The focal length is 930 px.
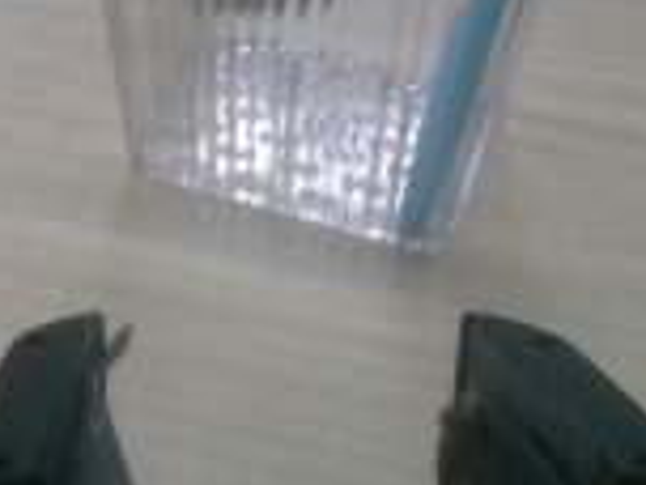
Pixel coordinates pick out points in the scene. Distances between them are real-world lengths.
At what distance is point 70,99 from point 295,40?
0.360 ft

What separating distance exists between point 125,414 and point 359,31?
103 mm

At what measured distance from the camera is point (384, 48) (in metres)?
0.218

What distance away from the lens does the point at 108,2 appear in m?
0.235

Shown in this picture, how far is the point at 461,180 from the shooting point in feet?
0.807

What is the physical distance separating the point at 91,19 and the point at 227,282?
142 millimetres

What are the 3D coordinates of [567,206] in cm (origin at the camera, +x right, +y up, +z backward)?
(6.9, 1.0, -28.0)

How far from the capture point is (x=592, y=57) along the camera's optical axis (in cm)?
33.7

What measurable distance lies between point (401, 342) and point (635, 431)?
159 mm

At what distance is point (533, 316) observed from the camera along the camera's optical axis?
0.246m

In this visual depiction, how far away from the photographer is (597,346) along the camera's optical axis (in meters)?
0.241

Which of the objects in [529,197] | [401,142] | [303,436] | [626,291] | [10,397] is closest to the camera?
[10,397]

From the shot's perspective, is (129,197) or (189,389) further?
(129,197)

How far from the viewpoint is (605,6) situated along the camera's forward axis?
36.3 cm

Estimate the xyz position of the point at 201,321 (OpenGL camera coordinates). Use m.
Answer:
(-0.032, -0.020, -0.237)

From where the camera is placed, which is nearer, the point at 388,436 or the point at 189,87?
the point at 388,436

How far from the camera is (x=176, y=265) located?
0.251 m
